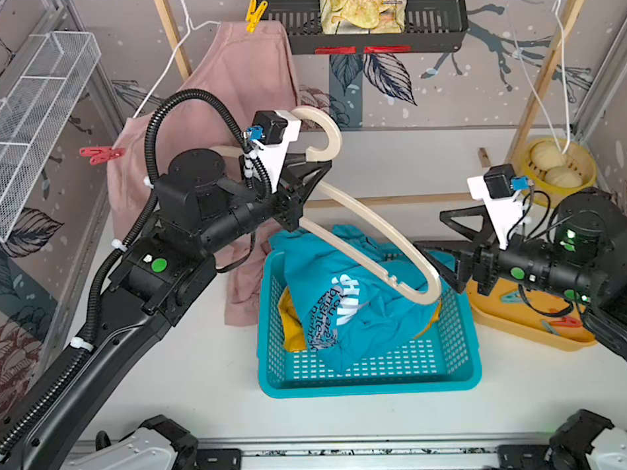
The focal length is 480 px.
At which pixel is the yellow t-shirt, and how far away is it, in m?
(292, 316), 0.854 m
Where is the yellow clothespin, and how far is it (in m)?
(255, 12), 0.783 m
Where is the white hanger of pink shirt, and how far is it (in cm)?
(192, 25), 68.3 cm
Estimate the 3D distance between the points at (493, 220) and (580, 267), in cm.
9.9
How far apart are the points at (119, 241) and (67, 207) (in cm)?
59.2
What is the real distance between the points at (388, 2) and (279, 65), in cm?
23.0
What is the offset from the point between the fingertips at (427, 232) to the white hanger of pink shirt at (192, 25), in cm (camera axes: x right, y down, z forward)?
-32.5, -28.9, 4.4
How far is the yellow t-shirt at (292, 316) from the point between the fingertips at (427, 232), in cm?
34.1
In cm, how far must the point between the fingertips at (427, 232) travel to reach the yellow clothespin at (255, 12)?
44.7
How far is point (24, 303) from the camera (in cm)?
89.7
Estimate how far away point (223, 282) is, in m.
0.951
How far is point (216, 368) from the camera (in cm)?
86.9
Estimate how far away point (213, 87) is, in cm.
76.0
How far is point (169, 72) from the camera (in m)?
0.673
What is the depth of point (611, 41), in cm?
109.0
